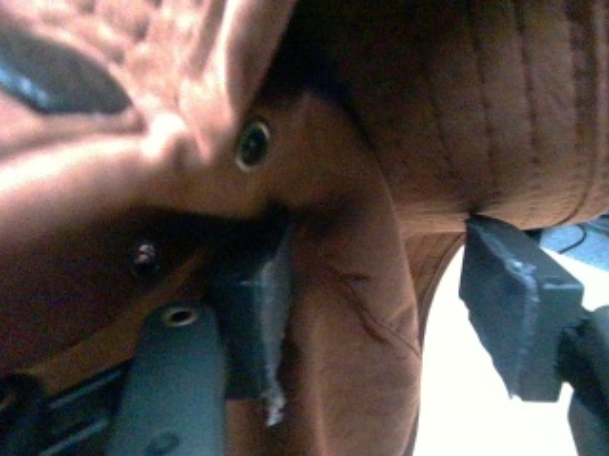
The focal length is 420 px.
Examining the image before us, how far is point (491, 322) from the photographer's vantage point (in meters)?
0.082

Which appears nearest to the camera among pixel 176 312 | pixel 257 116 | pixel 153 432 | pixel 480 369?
pixel 153 432

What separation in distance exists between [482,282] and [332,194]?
0.046 m

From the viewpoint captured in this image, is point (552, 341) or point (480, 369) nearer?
point (552, 341)

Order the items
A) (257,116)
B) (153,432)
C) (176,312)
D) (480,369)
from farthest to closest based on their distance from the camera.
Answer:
(480,369) > (257,116) > (176,312) > (153,432)

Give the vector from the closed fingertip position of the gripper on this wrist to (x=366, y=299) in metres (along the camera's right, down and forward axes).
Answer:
(0.002, 0.016, 0.019)

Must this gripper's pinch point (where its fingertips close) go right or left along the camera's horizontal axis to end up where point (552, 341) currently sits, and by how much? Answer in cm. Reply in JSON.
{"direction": "right", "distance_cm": 2.6}

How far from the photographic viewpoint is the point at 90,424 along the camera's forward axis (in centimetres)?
6.5

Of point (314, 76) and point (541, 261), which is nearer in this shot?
point (541, 261)

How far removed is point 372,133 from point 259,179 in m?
0.033

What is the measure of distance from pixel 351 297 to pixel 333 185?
3.8 centimetres

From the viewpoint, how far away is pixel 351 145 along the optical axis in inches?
4.31

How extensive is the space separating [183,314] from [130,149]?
0.032 m

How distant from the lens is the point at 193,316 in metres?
0.070

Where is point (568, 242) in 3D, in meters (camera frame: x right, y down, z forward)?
(1.116, 0.060, 1.664)

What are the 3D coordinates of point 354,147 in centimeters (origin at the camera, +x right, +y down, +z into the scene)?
(1.4, -2.2, 11.0)

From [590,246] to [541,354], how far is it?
194.8cm

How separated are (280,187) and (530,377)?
2.79 inches

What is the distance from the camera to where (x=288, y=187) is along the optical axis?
4.35 inches

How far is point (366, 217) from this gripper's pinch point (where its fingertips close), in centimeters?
1.1

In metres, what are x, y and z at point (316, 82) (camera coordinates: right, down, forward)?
(0.003, -0.036, 0.102)

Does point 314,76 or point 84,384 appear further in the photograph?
point 314,76

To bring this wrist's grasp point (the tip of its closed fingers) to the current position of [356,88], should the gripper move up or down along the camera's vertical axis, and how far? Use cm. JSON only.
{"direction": "up", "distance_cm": 4.2}

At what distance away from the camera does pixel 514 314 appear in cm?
7.3

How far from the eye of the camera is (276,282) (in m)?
0.081

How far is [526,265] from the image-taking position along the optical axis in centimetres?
7.3

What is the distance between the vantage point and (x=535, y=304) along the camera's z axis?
6.8 cm
